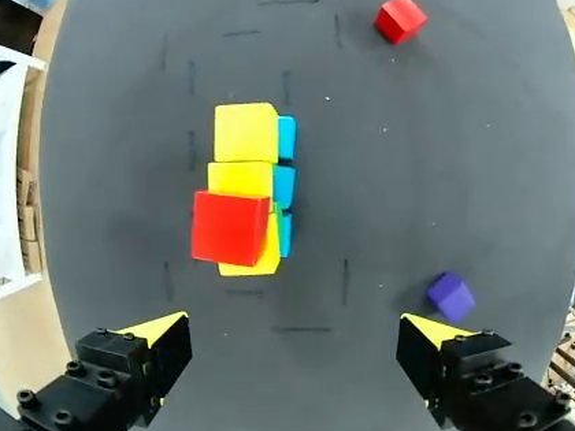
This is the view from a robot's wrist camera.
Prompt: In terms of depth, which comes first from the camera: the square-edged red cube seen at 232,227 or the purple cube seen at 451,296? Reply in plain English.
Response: The square-edged red cube is closer.

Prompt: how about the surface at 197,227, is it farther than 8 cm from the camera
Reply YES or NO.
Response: YES

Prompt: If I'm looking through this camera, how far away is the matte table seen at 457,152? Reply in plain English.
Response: 22.2 cm from the camera.

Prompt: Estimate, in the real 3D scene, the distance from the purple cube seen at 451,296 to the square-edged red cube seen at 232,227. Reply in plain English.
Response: Estimated: 19.3 cm.

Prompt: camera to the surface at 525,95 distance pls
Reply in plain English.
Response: Roughly 20.7 cm from the viewpoint.

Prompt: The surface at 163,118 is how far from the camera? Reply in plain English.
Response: Looks like 23.4 cm.

